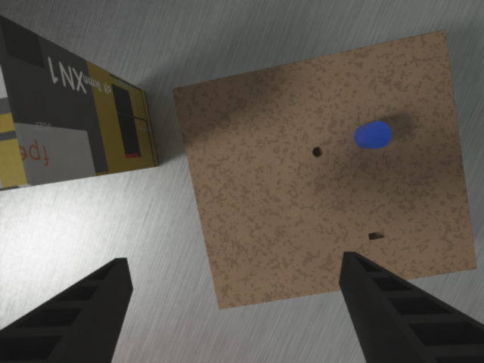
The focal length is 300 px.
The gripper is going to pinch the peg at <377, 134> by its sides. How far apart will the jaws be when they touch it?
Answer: 1.4 centimetres.
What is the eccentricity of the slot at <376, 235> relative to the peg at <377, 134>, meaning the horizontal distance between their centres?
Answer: 5.9 centimetres.
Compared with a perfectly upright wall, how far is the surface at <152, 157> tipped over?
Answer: 0°.
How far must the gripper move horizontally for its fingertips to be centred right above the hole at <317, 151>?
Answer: 6.0 centimetres.
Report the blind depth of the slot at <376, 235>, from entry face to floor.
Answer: 0.6 centimetres.
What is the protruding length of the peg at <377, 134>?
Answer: 1.7 centimetres.
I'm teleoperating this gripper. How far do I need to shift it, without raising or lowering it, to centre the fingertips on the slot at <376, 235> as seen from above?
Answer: 7.8 centimetres.
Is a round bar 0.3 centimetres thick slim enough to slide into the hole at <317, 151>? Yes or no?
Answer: Yes.
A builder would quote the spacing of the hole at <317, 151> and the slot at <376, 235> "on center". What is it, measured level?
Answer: 6.1 centimetres.
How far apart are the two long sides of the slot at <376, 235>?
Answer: 0.4 centimetres.
